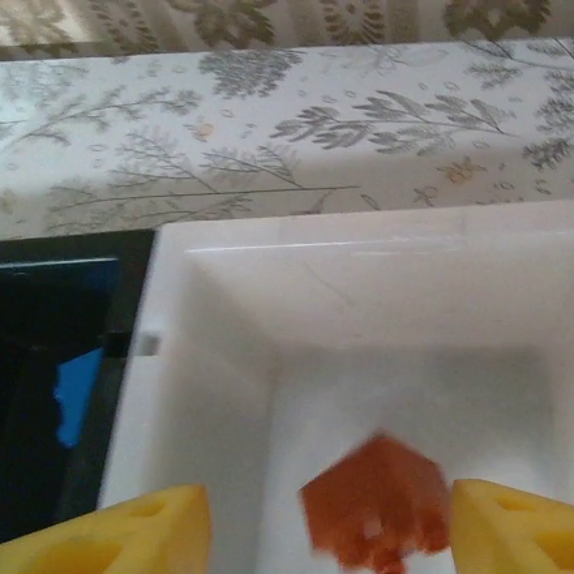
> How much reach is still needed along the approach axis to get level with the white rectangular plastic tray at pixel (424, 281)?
59 mm.
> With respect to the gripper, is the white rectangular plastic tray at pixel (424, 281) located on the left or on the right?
Right.
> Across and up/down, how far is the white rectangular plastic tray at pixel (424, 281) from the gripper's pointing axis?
Right 27 mm, then up 21 mm.
